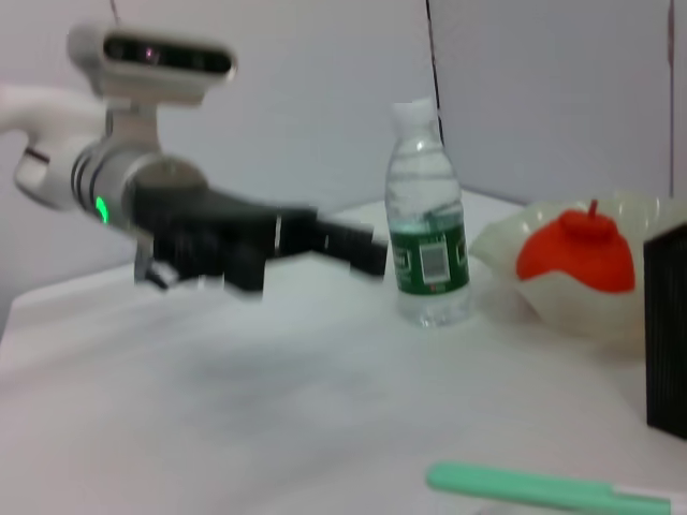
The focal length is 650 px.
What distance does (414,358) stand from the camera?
483 millimetres

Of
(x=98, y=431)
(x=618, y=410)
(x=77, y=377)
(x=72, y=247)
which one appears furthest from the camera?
(x=72, y=247)

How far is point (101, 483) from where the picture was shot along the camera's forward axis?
1.297 feet

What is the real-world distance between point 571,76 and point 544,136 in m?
0.083

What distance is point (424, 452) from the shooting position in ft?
1.226

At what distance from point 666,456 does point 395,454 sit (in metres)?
0.142

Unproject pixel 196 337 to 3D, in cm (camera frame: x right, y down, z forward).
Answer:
(-13.7, 7.0, 58.2)

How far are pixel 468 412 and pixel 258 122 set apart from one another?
56.9 cm

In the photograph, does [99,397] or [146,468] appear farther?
[99,397]

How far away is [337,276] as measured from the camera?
67.9 cm

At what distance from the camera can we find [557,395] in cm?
40.8

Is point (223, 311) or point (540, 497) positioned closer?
point (540, 497)

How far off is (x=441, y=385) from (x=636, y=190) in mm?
340

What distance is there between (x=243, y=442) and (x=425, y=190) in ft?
0.731

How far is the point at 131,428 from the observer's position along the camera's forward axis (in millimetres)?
451

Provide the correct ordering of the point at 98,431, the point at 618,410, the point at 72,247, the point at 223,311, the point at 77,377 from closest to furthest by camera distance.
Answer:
the point at 618,410
the point at 98,431
the point at 77,377
the point at 223,311
the point at 72,247

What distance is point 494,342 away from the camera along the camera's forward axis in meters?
0.487

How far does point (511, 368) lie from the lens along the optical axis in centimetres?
44.7

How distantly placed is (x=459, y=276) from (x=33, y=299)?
51.9cm

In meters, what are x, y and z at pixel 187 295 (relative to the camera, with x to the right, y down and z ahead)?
(-0.173, 0.039, 0.692)

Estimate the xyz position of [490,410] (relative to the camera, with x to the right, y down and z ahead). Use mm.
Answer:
(86, 94, 404)

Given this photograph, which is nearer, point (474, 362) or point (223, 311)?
point (474, 362)

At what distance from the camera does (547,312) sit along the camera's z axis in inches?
18.71
